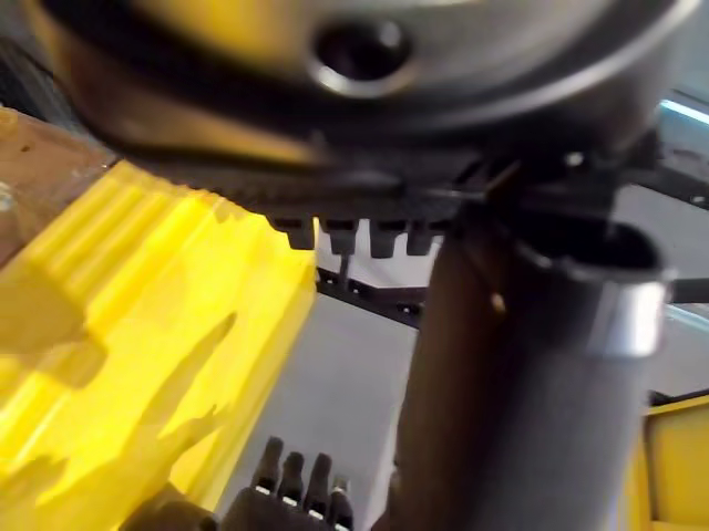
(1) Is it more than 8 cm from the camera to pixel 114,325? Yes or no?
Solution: yes
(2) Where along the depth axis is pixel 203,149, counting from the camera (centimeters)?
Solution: 5.1 cm.
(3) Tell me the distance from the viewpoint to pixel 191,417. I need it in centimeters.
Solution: Maybe 26.8 cm.
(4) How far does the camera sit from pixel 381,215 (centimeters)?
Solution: Estimated at 7.4 cm.
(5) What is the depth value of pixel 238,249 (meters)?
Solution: I'd estimate 0.256 m.
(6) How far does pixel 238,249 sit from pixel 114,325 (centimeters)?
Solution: Roughly 11.3 cm.
